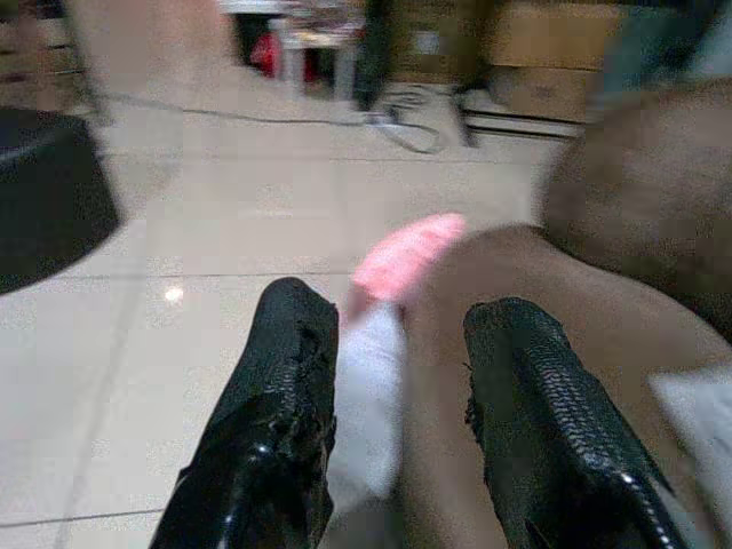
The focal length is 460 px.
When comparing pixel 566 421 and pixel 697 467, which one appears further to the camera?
pixel 697 467

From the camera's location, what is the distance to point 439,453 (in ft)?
1.75

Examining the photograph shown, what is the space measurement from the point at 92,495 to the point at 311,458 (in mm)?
991

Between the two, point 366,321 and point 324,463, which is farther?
point 366,321

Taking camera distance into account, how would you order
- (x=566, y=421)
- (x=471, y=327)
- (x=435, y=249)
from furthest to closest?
(x=435, y=249) → (x=471, y=327) → (x=566, y=421)

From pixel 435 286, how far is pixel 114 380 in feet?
2.35

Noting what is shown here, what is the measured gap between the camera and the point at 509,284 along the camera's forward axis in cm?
70.6

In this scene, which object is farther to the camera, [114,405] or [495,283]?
[114,405]

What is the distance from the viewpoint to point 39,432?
90.5cm

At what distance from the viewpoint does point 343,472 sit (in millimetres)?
545

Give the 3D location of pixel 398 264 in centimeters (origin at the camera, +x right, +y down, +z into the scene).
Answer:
(5.5, -1.2, 81.4)

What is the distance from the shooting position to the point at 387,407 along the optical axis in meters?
0.60

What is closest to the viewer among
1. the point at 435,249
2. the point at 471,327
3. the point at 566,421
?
the point at 566,421

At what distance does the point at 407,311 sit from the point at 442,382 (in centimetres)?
14.9

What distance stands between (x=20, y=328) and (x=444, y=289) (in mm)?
958

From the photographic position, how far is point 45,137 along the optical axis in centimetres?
101.3

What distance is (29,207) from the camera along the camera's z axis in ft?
3.40

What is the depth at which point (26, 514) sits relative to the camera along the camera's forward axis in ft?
2.67

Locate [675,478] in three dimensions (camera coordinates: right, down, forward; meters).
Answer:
(0.332, 0.223, 0.506)

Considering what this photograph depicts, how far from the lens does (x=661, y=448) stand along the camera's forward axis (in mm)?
529

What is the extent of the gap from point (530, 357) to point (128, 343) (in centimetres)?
113.2

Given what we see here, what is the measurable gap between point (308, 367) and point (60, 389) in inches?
43.92

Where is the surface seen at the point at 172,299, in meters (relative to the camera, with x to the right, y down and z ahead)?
(-0.475, 0.067, 1.141)
